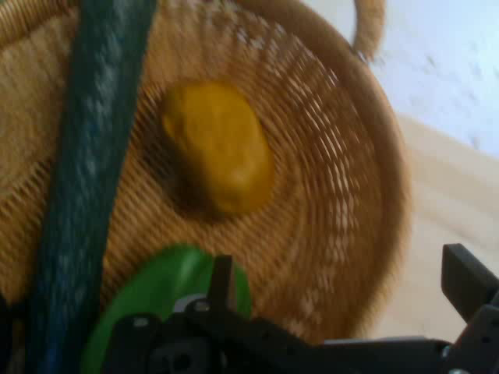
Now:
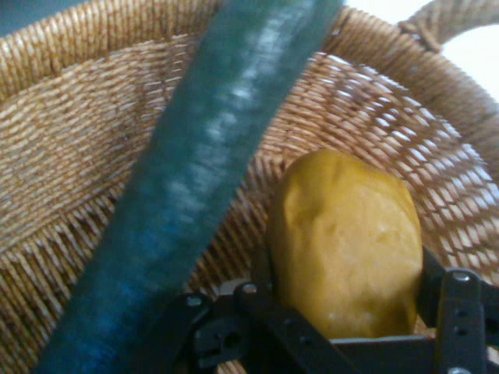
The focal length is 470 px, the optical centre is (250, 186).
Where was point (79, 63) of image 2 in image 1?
[12, 47]
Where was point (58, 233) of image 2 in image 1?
[34, 172]
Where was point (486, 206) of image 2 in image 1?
[320, 77]
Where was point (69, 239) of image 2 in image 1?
[43, 174]
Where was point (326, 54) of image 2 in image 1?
[184, 0]
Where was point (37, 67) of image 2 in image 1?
out of view
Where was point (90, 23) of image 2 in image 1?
[11, 17]
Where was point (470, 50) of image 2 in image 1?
out of view
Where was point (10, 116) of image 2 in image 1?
out of view
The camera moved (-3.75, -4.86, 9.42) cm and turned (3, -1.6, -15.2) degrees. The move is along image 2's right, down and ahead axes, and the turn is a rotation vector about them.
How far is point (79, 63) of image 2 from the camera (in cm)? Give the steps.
Match in image 1: (12, 47)
Lens distortion: small
Corrected for the turn = (12, 47) rotated by (-3, 1.6, 15.2) degrees = (72, 21)
Disparity in y = 21 - 63 = -42 px
Pixels from centre = 21 - 186 = -165 px
Depth = (focal length * move down - pixels from centre * move ahead) / disparity = (470 * (-4.86) - (-165) * 9.42) / (-42) = (-2284.2 - (-1554.3)) / (-42) = -729.9 / (-42) = 17.4 cm
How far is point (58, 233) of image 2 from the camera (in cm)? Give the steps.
Match in image 1: (34, 172)
Lens distortion: small
Corrected for the turn = (34, 172) rotated by (-3, 1.6, 15.2) degrees = (58, 143)
Disparity in y = 143 - 233 = -90 px
Pixels from centre = 143 - 186 = -43 px
Depth = (focal length * move down - pixels from centre * move ahead) / disparity = (470 * (-4.86) - (-43) * 9.42) / (-90) = (-2284.2 - (-405.06)) / (-90) = -1879.14 / (-90) = 20.9 cm
